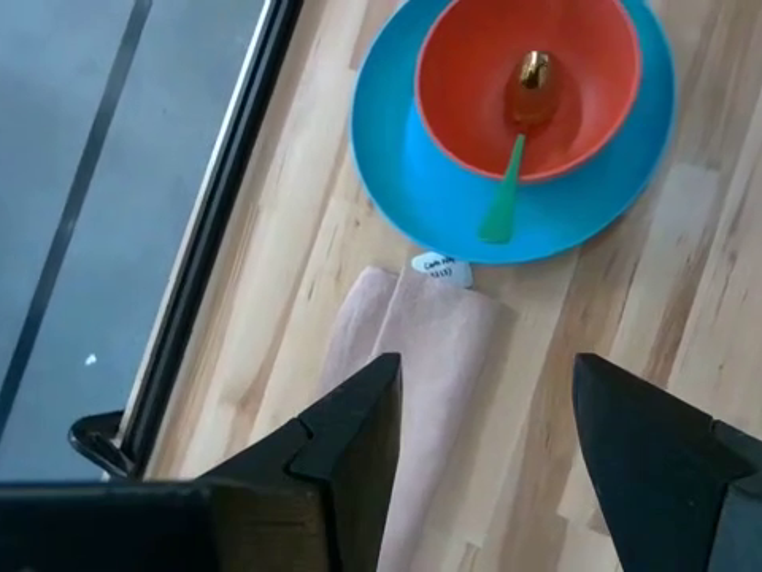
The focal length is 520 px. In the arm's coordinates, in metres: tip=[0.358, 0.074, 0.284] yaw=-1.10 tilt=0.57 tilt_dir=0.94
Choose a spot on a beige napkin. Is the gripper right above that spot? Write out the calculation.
Beige napkin: pixel (423, 374)
Spot straight below the gripper: (574, 372)
Error right in the image ≈ -0.116 m
Error up in the image ≈ -0.001 m
Image right, in the arm's axes = (cos(yaw), sin(yaw)) = (cos(-1.10), sin(-1.10)) = (0.454, -0.891)
Image up, in the arm's axes = (-sin(yaw), cos(yaw)) = (0.891, 0.454)
Move = error right * image right + error up * image up = -0.116 * (0.454, -0.891) + (-0.001) * (0.891, 0.454) = (-0.054, 0.103) m
Goal = tip + move = (0.358, 0.074) + (-0.054, 0.103) = (0.304, 0.177) m
Distance to move = sqrt((-0.054)^2 + 0.103^2) = 0.116 m
Lined up (within 0.02 m)? 0.116 >= 0.02, so no
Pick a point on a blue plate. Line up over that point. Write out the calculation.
Blue plate: pixel (391, 134)
Spot straight below the gripper: (574, 372)
Error right in the image ≈ -0.142 m
Error up in the image ≈ 0.201 m
Image right, in the arm's axes = (cos(yaw), sin(yaw)) = (cos(-1.10), sin(-1.10)) = (0.454, -0.891)
Image up, in the arm's axes = (-sin(yaw), cos(yaw)) = (0.891, 0.454)
Move = error right * image right + error up * image up = -0.142 * (0.454, -0.891) + 0.201 * (0.891, 0.454) = (0.115, 0.218) m
Goal = tip + move = (0.358, 0.074) + (0.115, 0.218) = (0.473, 0.292) m
Distance to move = sqrt(0.115^2 + 0.218^2) = 0.246 m
Lined up before the move (within 0.02 m)? 0.246 >= 0.02, so no
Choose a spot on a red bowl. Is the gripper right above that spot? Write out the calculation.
Red bowl: pixel (597, 65)
Spot straight below the gripper: (574, 372)
Error right in the image ≈ 0.029 m
Error up in the image ≈ 0.224 m
Image right, in the arm's axes = (cos(yaw), sin(yaw)) = (cos(-1.10), sin(-1.10)) = (0.454, -0.891)
Image up, in the arm's axes = (-sin(yaw), cos(yaw)) = (0.891, 0.454)
Move = error right * image right + error up * image up = 0.029 * (0.454, -0.891) + 0.224 * (0.891, 0.454) = (0.213, 0.076) m
Goal = tip + move = (0.358, 0.074) + (0.213, 0.076) = (0.571, 0.150) m
Distance to move = sqrt(0.213^2 + 0.076^2) = 0.226 m
Lined up (within 0.02 m)? 0.226 >= 0.02, so no
